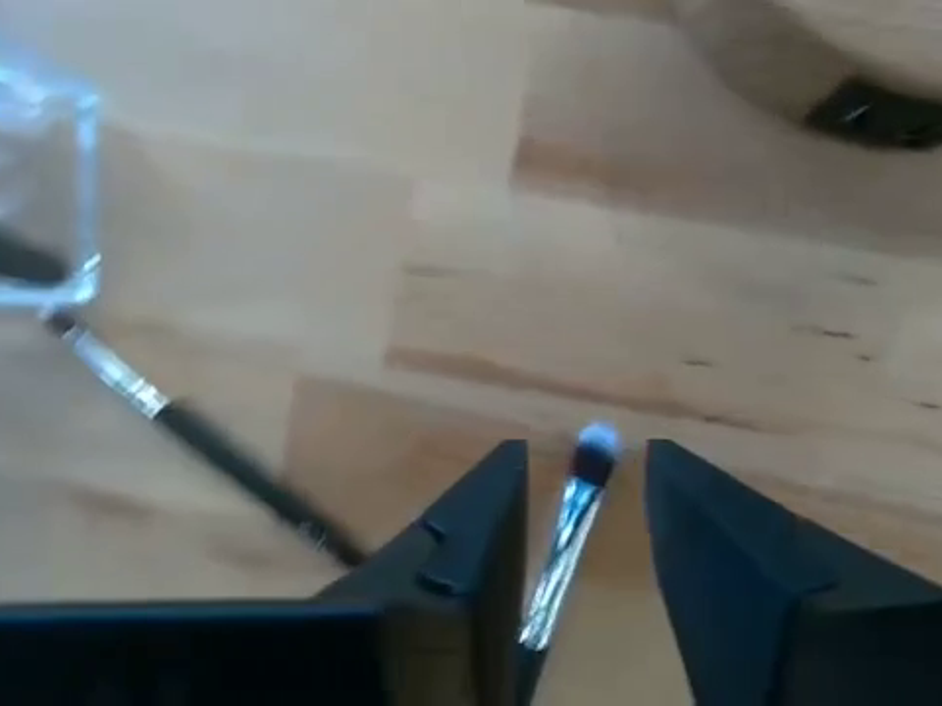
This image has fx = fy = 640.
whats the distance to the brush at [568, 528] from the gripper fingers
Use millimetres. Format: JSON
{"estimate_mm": 49}
